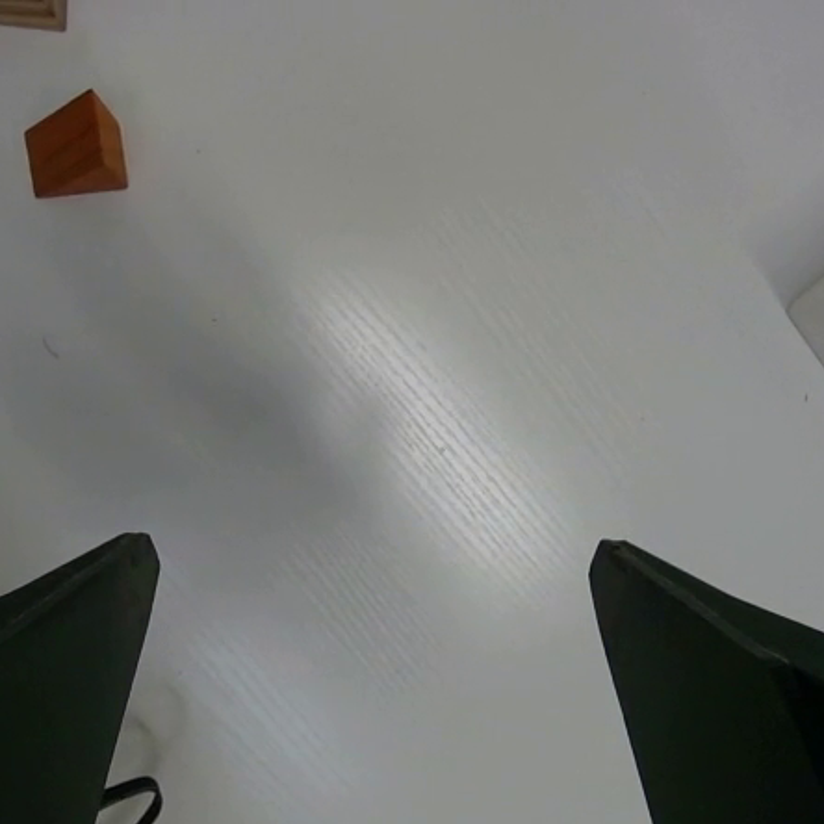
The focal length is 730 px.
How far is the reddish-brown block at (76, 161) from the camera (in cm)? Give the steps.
Physical span ≈ 3.6 cm
Opposite edges: (67, 104), (82, 194)
Span in pixels = sqrt((82 - 67)^2 + (194 - 104)^2) = 91 px
Depth = focal length * physical span / span in pixels = 730 * 3.6 / 91 = 28.9 cm
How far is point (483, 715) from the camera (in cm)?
36.9
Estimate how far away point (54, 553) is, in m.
0.339
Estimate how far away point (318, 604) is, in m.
0.354
